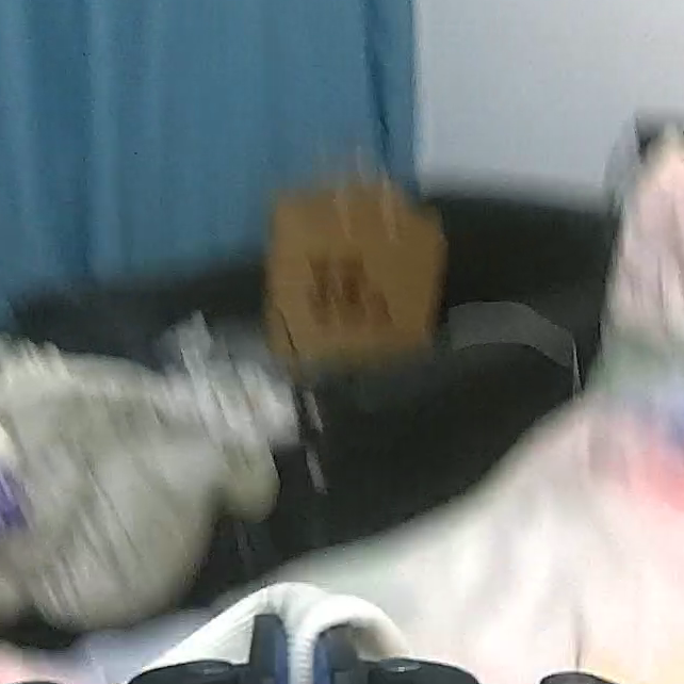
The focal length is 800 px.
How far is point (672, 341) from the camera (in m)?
0.77
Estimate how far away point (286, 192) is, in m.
1.64
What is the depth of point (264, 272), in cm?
159.7
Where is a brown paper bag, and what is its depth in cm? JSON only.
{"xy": [352, 258], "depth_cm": 142.1}
